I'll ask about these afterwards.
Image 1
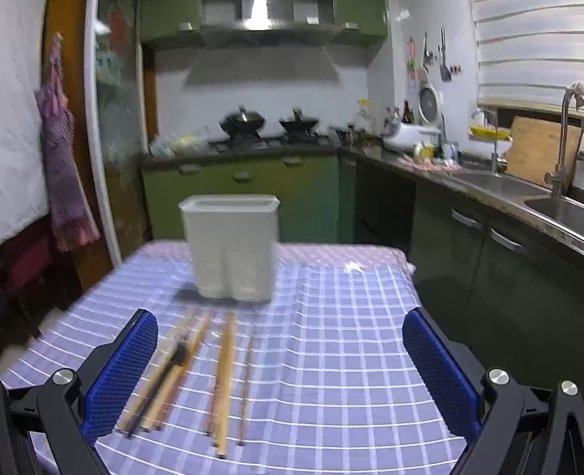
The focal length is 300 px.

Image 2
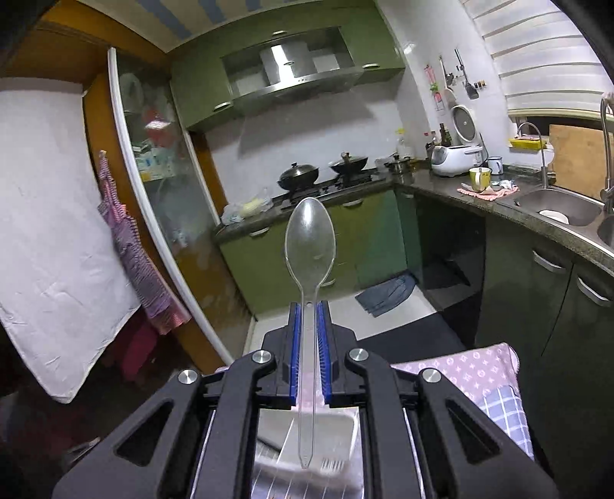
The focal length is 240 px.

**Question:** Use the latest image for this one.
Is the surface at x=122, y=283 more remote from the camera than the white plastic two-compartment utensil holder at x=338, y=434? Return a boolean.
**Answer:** True

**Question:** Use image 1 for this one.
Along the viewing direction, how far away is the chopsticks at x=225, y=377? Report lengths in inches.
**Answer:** 13.0 inches.

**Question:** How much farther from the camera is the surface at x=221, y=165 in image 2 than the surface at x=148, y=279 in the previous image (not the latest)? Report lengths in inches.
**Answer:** 52.6 inches.

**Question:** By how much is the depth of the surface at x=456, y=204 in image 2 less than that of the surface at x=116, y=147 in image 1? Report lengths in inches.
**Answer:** 22.1 inches.

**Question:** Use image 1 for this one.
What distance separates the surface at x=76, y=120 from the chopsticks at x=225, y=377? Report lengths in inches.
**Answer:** 53.7 inches.

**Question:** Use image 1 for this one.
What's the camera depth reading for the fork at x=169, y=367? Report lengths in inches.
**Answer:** 13.3 inches.

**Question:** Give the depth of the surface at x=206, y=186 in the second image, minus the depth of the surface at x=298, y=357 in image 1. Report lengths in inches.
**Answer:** 51.6 inches.

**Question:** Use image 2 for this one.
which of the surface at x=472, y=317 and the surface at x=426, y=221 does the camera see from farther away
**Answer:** The surface at x=426, y=221.

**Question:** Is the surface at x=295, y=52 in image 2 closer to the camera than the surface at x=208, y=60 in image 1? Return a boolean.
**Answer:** True

